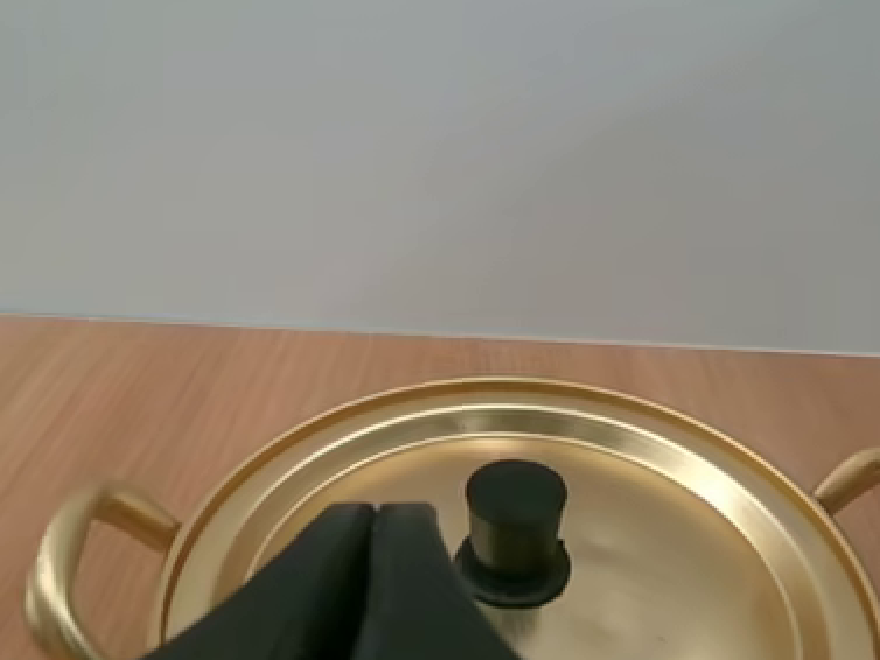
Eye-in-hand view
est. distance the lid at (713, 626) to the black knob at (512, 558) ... 2in
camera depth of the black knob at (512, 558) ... 8in
